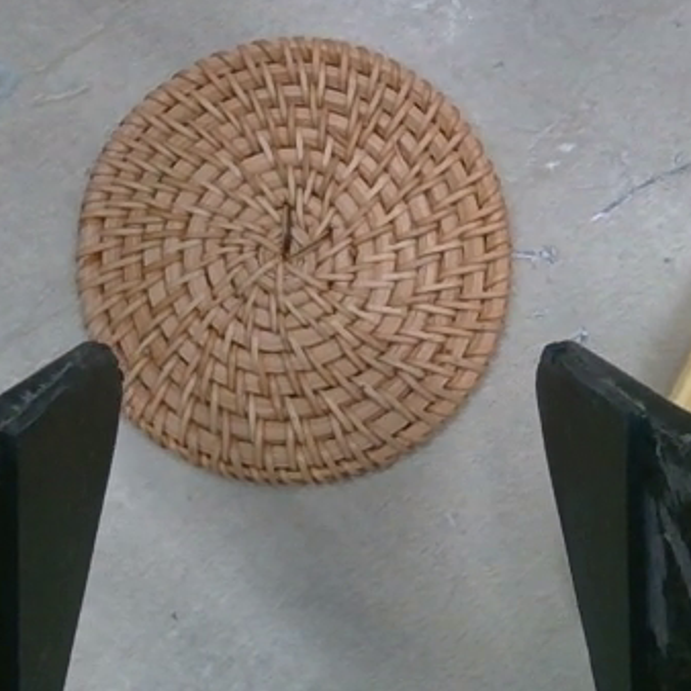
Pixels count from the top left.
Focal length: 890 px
The woven coaster seen at [293, 213] is roughly 3.8 inches across.
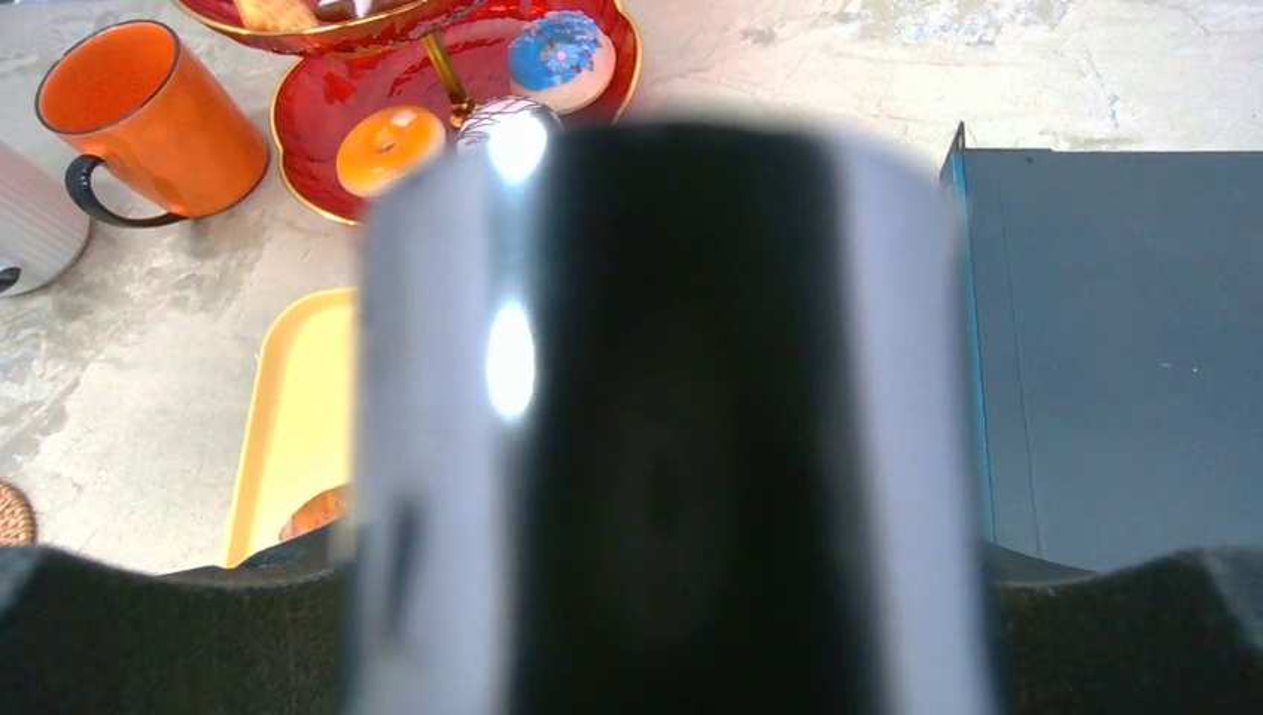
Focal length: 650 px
The orange mug seen at [137, 110] is roughly 4.1 inches across.
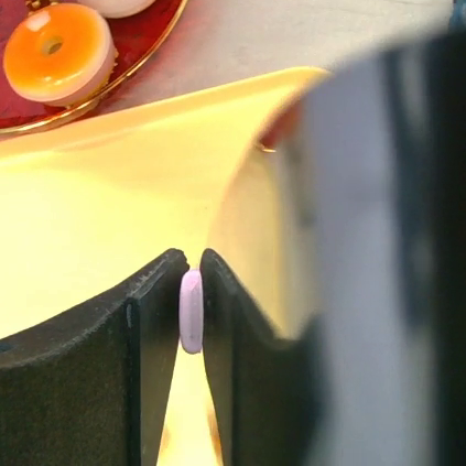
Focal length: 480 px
The orange donut seen at [60, 55] is roughly 2.6 inches across.
